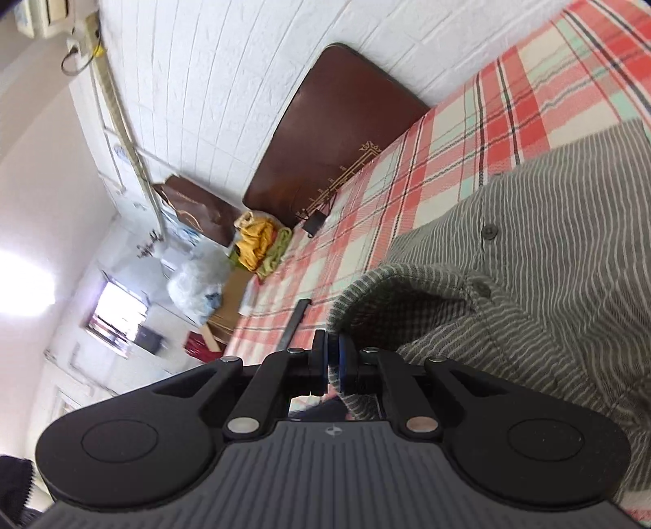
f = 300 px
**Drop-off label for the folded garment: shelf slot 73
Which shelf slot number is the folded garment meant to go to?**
The folded garment should go to shelf slot 73.

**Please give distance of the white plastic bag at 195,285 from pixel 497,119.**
around 59.3 inches

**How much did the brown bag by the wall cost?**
Can't tell from the photo.

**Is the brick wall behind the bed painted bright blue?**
No, it's white.

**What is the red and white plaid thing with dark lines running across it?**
A bed cover.

